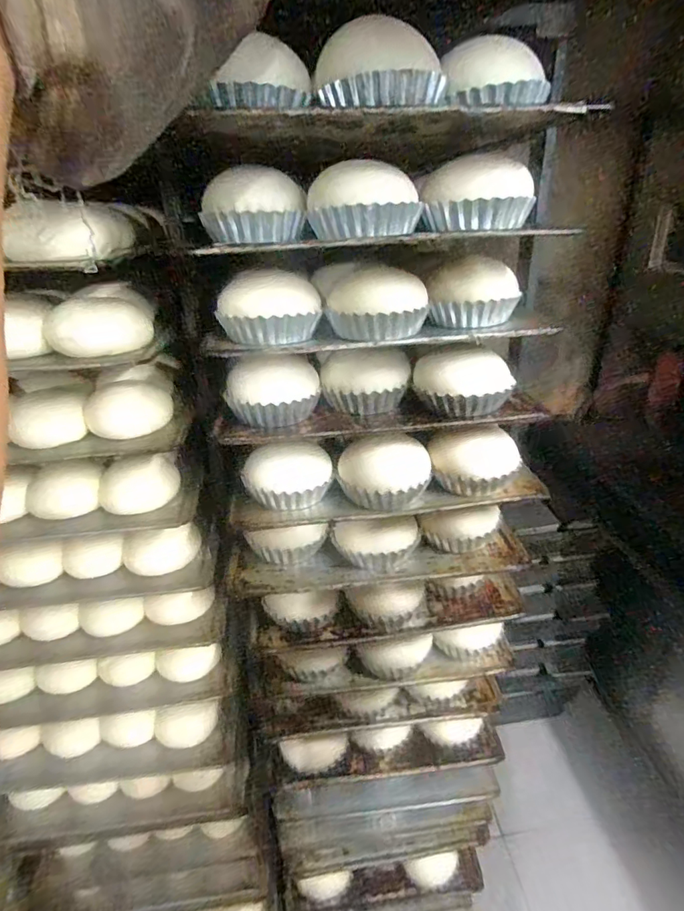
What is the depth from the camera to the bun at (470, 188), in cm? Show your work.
Edge pixels: (419, 191), (534, 191)
True size across the line of sight ≈ 9.9 cm
Size in pixels = 534 − 419 = 115 px
Focal length ≈ 490 px
Distance from the camera = focal length × true size ÷ size in pixels = 490 × 9.9 ÷ 115 = 42.2 cm
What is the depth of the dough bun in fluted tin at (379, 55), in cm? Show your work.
Edge pixels: (313, 77), (445, 77)
True size across the line of sight ≈ 9.5 cm
Size in pixels = 445 − 313 = 132 px
Distance from the camera = focal length × true size ÷ size in pixels = 490 × 9.5 ÷ 132 = 35.3 cm
